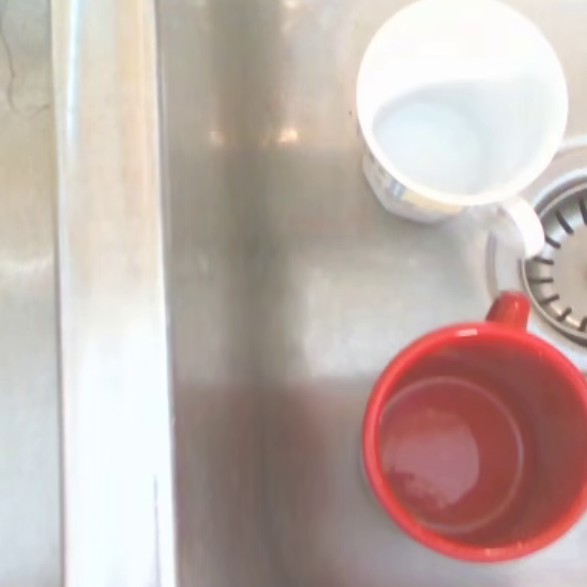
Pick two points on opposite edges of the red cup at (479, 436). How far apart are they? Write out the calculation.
True size ~ 9.4 cm
Endpoints: (425, 335), (539, 548)
Size in pixels = sqrt((539 - 425)**2 + (548 - 335)**2) = 242 px
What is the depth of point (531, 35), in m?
0.384
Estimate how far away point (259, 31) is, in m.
0.462
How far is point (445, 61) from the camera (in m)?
0.415
